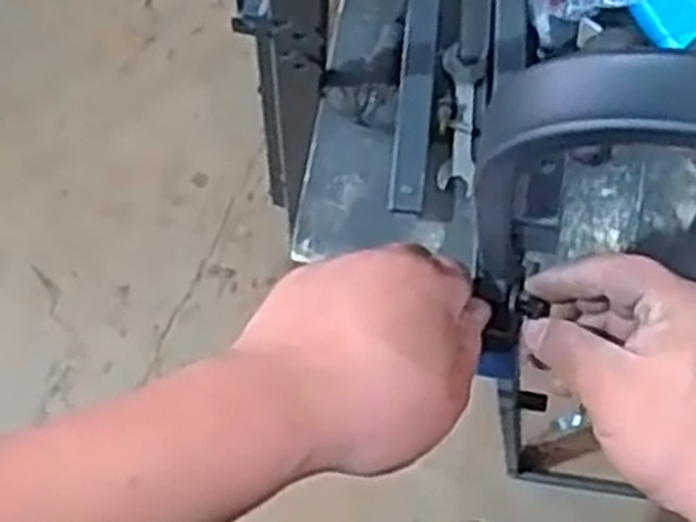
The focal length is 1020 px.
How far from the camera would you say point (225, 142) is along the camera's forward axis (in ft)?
4.989

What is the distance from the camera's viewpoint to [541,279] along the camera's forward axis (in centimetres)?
48.4

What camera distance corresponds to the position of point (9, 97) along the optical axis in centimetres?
159.4

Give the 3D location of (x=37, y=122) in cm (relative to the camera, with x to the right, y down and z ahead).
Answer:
(-44.5, -20.6, 157.8)

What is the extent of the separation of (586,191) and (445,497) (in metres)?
0.793

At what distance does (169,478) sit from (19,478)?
4.7 cm

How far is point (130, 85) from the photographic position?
5.138 ft

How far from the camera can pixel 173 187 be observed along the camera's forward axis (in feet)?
5.003

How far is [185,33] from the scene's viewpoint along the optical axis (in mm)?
1576

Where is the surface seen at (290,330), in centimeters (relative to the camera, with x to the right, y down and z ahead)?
(-2.2, 2.7, 42.4)

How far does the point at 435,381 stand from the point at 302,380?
55mm

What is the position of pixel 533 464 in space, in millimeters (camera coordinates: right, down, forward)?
(228, 248, 1255)

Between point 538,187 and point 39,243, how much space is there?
48.20 inches

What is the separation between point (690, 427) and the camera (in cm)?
41.1

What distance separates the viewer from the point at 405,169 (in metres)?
0.612

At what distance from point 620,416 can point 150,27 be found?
129.9cm

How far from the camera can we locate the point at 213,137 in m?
1.528
